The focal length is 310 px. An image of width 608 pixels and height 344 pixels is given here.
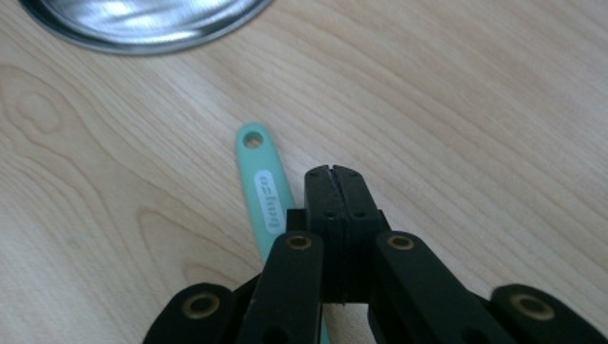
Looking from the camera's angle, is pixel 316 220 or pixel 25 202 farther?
pixel 25 202

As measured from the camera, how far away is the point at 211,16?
148 millimetres

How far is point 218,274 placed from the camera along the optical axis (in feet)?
0.38

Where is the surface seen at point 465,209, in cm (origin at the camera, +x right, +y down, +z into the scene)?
(6.6, 1.6, 12.6)

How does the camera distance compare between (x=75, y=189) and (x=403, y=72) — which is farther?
(x=403, y=72)

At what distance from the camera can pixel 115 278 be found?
0.11 meters

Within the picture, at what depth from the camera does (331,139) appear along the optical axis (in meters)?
0.13

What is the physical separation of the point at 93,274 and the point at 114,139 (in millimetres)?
54

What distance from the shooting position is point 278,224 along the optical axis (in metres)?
0.11

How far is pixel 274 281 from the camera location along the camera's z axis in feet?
0.19

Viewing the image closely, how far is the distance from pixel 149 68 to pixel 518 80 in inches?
6.71

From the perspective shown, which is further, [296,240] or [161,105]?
[161,105]

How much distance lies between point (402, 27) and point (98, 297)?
0.569 ft

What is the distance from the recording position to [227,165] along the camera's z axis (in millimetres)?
129

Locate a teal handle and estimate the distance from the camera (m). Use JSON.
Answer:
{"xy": [266, 187], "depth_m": 0.119}

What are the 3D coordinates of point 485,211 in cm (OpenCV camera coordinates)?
(7.4, 1.6, 12.6)

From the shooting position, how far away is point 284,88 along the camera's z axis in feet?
0.46

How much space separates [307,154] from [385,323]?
3.05 inches
